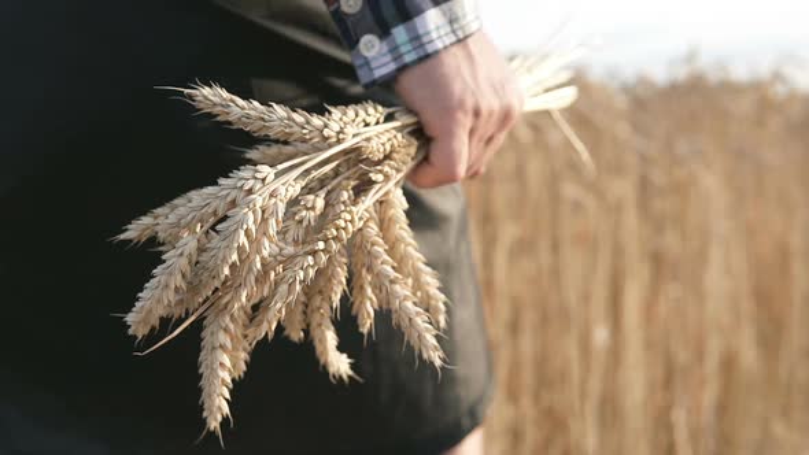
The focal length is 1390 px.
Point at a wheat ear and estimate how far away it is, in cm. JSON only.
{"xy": [269, 118], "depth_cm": 81.2}
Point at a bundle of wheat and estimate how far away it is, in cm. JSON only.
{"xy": [303, 235], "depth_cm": 81.8}
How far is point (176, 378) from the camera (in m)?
0.956
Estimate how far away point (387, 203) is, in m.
0.882
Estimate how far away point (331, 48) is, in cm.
94.8
